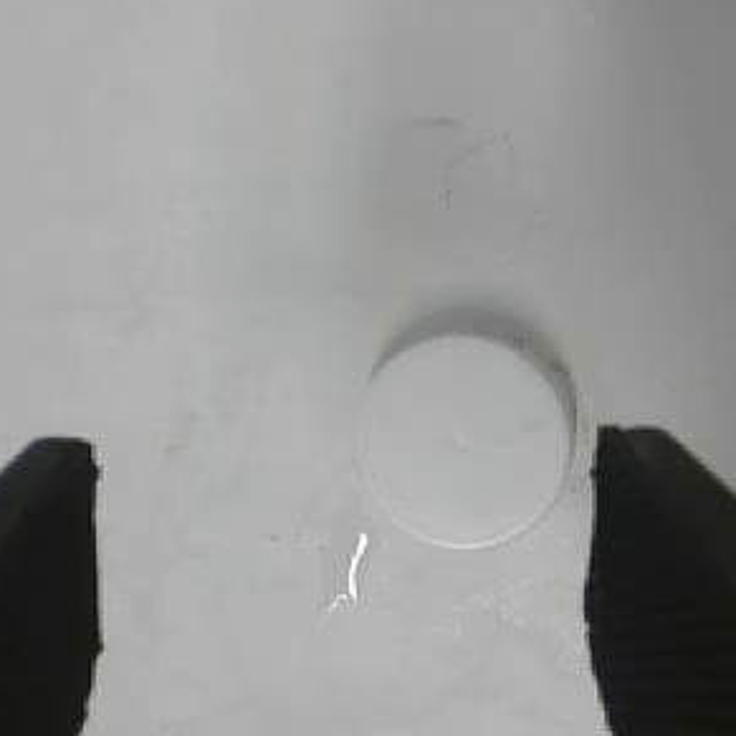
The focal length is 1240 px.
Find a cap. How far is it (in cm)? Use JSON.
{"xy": [471, 438], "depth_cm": 22.3}
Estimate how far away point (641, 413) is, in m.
0.22
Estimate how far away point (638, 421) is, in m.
0.22
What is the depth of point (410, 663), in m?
0.23
